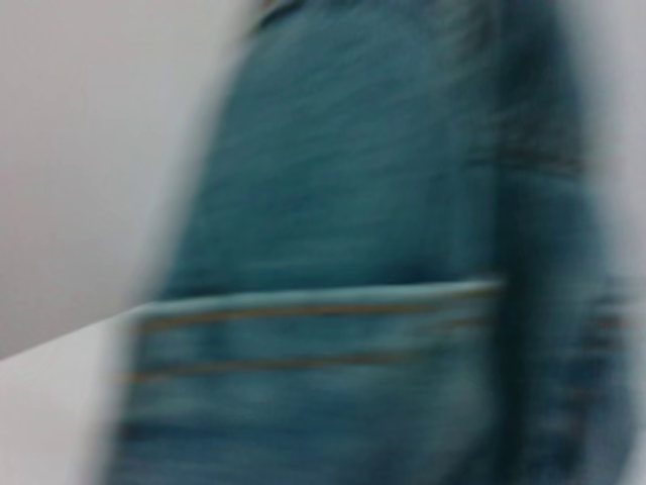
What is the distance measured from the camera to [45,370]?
563 millimetres

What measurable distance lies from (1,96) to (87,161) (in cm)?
11.4

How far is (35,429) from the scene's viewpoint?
1.512 ft

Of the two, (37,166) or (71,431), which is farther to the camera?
(37,166)

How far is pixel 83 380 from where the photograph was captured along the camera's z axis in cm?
53.4

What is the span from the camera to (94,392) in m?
0.511

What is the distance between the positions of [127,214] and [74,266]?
0.353 ft

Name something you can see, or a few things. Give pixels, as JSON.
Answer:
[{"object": "stitched hem", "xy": [304, 304]}]

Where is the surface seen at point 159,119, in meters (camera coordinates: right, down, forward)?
(-0.161, -0.118, 0.583)

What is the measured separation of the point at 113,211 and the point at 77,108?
4.28 inches

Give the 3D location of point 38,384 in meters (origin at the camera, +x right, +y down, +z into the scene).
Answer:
(-0.252, 0.122, 0.535)

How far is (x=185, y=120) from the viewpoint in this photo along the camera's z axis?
577mm

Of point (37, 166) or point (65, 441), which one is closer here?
point (65, 441)

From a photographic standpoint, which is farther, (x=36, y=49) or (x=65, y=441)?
(x=36, y=49)

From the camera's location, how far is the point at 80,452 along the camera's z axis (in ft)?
1.388

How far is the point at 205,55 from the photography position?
21.51 inches

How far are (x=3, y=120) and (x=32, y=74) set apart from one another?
0.215 feet

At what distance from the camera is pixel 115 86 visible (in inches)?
23.33
